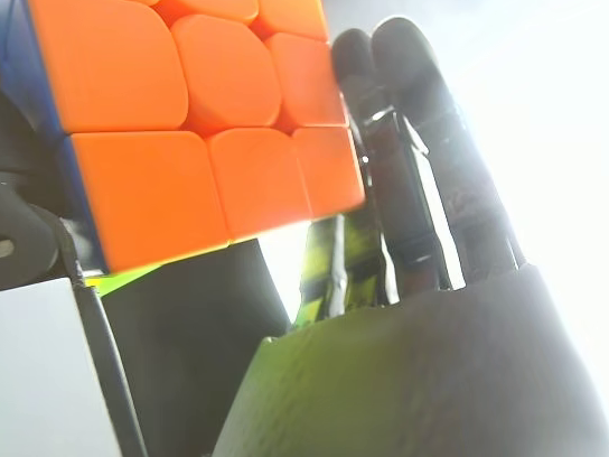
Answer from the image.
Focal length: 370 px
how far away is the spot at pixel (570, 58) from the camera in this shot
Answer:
The image puts the spot at pixel (570, 58) at a depth of 12.4 in.
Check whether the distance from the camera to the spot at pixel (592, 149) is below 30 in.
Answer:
Yes.
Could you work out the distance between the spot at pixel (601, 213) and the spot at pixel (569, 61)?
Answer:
The spot at pixel (601, 213) and the spot at pixel (569, 61) are 5.5 in apart.
